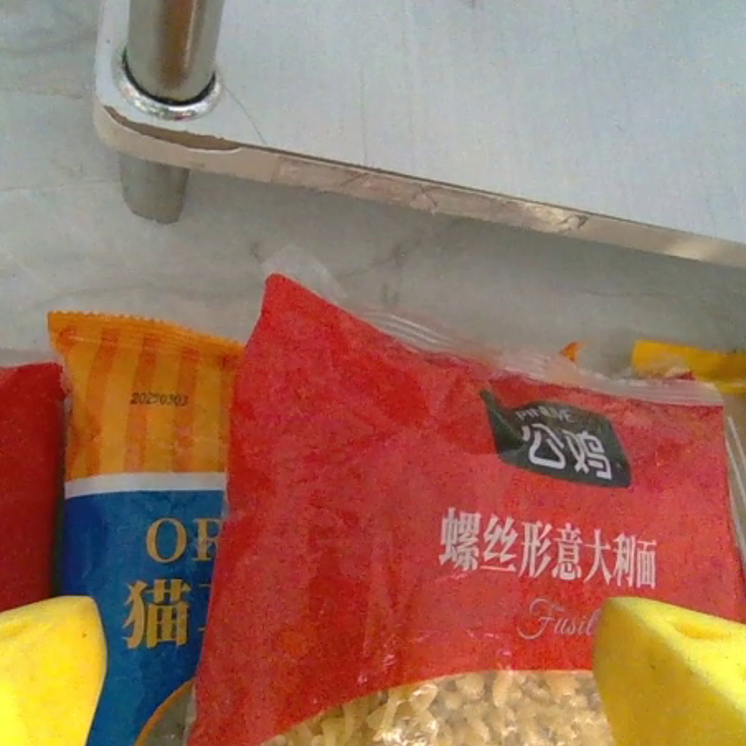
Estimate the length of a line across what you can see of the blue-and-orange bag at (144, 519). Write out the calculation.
True size: about 11.6 cm
Edges: (144, 321), (144, 736)
Size in the image = 736 - 321 = 415 px
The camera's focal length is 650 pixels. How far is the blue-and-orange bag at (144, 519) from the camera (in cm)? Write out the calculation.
Depth = focal length * true size / size in the image = 650 * 11.6 / 415 = 18.2 cm
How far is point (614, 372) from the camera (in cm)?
30.1
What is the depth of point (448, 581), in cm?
14.5
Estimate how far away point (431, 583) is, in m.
0.144
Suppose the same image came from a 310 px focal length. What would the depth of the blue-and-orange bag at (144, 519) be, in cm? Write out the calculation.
Depth = focal length * true size / size in the image = 310 * 11.6 / 415 = 8.7 cm
